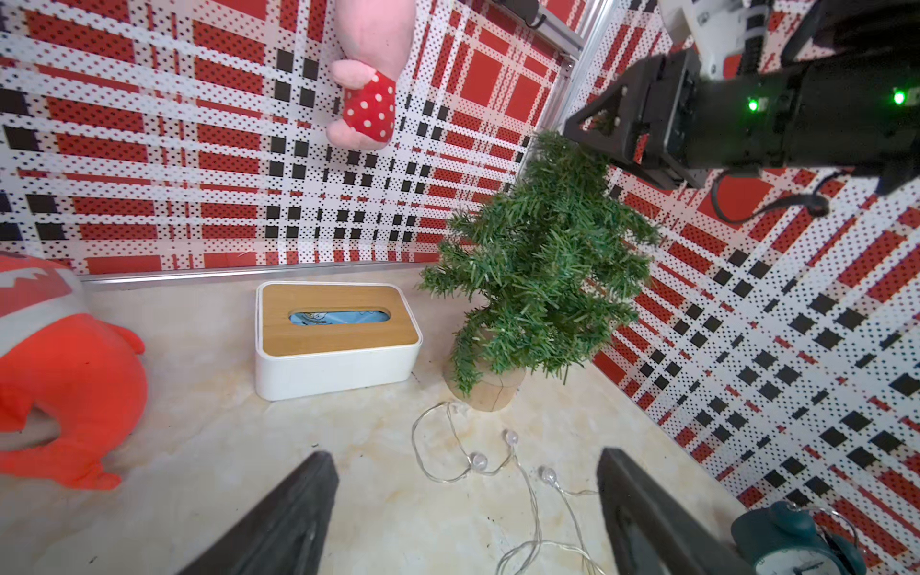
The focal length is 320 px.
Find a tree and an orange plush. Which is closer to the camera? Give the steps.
Tree: pixel (554, 262), depth ≈ 28.2 cm
Orange plush: pixel (94, 400), depth ≈ 24.9 cm
Comparison: 24.9 < 28.2
Closer: orange plush
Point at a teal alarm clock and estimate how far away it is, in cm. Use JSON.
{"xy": [781, 542], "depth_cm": 35.0}
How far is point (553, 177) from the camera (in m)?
0.34
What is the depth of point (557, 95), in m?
0.68
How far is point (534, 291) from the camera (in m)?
0.29
